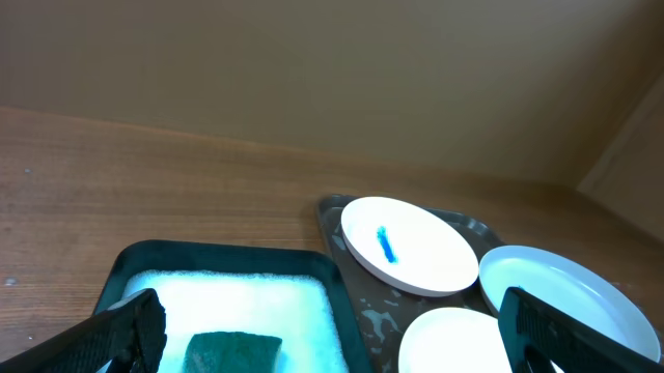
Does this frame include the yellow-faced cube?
nope
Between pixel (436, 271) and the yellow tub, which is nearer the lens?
No yellow tub in view, so I can't say.
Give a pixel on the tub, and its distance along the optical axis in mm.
(224, 285), 306 mm
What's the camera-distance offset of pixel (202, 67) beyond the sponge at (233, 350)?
291 mm
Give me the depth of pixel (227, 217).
404 mm
